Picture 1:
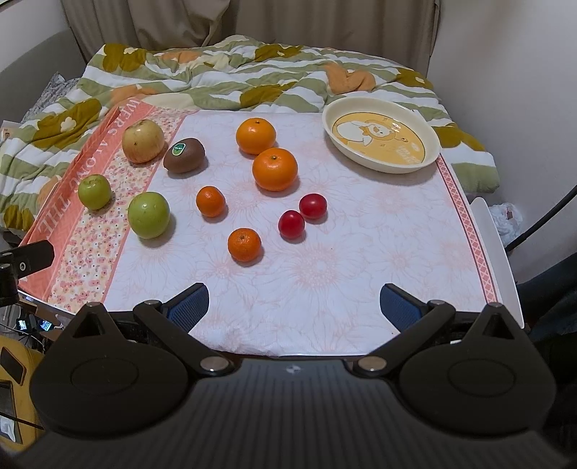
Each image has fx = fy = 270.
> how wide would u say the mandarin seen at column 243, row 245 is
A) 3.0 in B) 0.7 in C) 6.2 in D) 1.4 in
D)
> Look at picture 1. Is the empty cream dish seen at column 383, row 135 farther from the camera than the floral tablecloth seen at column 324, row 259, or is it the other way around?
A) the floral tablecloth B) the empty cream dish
B)
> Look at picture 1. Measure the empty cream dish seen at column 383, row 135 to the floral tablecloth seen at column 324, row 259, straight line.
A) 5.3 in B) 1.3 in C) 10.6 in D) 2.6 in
C)
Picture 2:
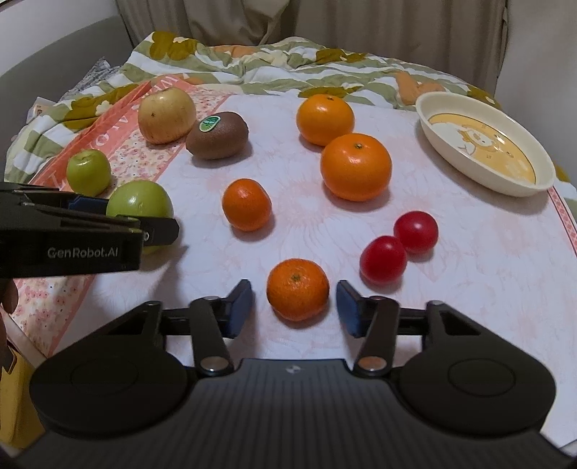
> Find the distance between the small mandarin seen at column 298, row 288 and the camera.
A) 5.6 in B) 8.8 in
A)
